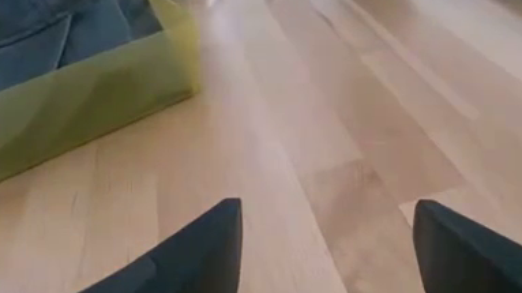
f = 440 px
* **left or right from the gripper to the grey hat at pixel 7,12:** Left
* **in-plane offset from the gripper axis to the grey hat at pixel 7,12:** 22.1 centimetres to the left, then 3.9 centimetres up
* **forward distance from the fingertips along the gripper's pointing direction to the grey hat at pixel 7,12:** 24.9 centimetres
